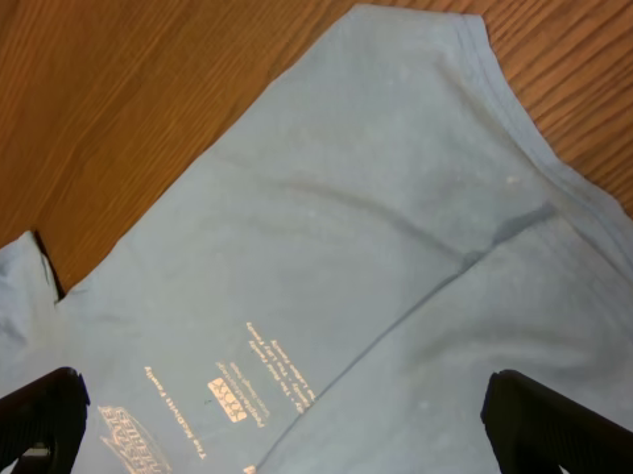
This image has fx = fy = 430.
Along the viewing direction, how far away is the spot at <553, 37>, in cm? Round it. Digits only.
25
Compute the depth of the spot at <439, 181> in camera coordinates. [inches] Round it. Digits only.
11
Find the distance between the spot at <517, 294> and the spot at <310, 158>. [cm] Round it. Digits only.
16
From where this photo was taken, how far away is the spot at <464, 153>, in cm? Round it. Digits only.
27
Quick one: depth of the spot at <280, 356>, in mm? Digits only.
339
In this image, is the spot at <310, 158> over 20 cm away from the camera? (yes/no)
Yes.
